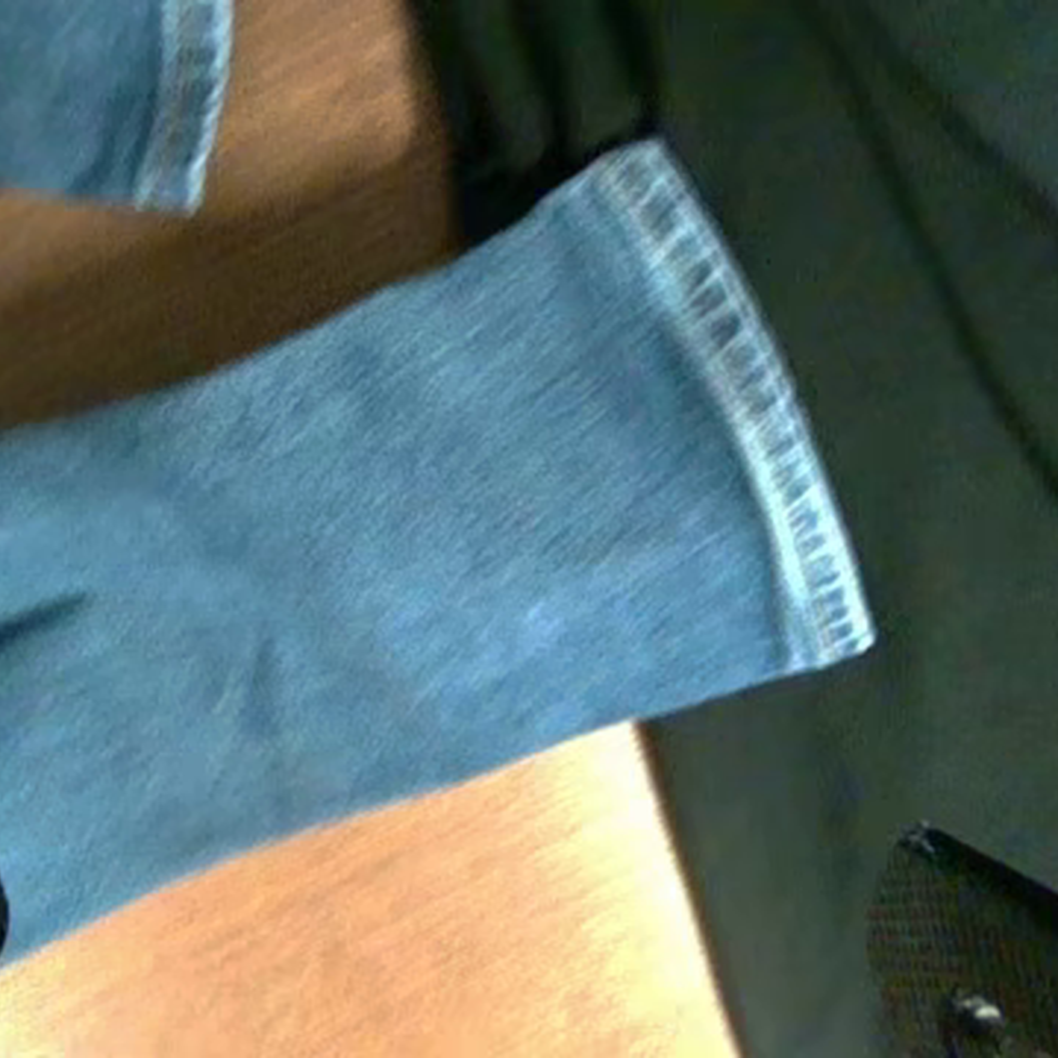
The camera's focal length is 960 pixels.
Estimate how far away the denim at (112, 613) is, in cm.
26.5
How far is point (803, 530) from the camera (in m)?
0.240
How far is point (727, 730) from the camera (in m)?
0.271
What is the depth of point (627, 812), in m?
0.285
